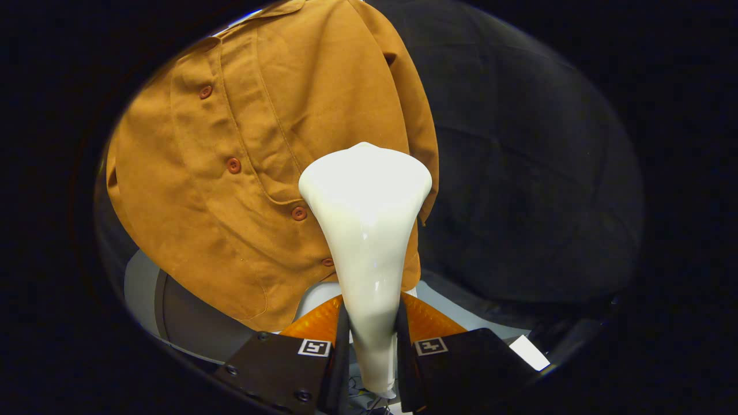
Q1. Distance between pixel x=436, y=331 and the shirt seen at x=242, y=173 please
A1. 0.200 metres

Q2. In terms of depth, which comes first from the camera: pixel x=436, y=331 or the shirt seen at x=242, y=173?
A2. pixel x=436, y=331

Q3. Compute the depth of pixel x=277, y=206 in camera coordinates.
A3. 0.167 metres

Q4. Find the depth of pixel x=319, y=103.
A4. 0.136 metres

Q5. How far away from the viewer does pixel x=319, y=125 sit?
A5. 0.148 metres

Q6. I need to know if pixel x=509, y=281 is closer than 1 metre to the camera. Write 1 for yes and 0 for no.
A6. 1

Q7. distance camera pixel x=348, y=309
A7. 0.108 metres

